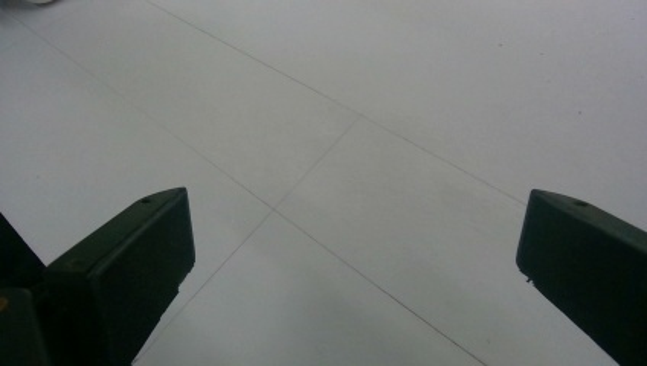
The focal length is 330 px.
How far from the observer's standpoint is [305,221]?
0.662ft

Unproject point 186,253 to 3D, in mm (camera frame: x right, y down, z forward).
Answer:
(-35, 19, 86)

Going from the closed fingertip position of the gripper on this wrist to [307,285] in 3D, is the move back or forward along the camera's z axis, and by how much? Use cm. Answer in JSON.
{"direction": "forward", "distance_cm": 7.1}

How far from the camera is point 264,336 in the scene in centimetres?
17.2

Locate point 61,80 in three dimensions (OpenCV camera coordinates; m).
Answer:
(-0.219, -0.086, 0.276)

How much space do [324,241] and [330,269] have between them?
0.017 metres

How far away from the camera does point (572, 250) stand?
76 millimetres

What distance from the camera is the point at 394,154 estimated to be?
0.726ft

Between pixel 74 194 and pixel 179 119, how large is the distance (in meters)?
0.085

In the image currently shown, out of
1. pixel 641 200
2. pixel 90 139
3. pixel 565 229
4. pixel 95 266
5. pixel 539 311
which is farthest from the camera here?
pixel 90 139

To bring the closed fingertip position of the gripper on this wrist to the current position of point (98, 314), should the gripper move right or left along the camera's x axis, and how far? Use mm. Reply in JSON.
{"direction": "left", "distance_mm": 47}

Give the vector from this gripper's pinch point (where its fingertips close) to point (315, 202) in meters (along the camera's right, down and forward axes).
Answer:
(-0.014, 0.006, 0.095)

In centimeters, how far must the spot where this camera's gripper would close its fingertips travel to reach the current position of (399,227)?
9.4

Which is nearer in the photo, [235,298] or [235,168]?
[235,298]

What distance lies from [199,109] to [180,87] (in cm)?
3.1

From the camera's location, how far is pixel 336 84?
0.256 metres

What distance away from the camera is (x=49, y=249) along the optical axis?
0.202 meters

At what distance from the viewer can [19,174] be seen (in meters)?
0.230

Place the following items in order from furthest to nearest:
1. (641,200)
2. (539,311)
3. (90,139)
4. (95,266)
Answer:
1. (90,139)
2. (641,200)
3. (539,311)
4. (95,266)

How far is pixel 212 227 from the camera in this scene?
0.203m

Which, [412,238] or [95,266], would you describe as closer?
[95,266]

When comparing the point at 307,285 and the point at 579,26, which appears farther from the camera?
the point at 579,26

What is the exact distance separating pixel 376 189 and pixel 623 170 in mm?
155

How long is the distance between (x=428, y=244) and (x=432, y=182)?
1.65 inches

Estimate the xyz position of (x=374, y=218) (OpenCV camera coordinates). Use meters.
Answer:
(0.031, 0.022, 0.200)

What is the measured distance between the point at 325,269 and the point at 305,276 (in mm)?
12

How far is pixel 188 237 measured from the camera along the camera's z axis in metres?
0.087
